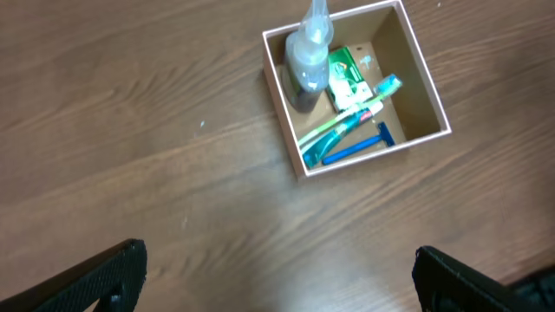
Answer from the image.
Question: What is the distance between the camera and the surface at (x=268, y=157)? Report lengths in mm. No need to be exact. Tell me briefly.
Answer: About 431 millimeters from the camera.

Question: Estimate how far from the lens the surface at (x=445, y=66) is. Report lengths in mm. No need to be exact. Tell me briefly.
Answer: Around 461 millimeters.

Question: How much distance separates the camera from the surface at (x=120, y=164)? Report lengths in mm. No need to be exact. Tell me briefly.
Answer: It's roughly 422 millimeters from the lens.

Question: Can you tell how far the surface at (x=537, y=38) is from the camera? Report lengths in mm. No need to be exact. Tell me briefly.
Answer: Roughly 472 millimeters from the viewpoint.

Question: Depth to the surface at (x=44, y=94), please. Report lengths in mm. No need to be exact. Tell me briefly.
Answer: About 432 millimeters.

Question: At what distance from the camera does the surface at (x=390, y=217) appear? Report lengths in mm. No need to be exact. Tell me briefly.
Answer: Estimated at 425 millimeters.

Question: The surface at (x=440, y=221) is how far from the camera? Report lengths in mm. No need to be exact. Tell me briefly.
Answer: Estimated at 427 millimeters.

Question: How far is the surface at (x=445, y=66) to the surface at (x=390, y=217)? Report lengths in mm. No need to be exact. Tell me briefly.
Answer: Best guess: 265 millimeters.

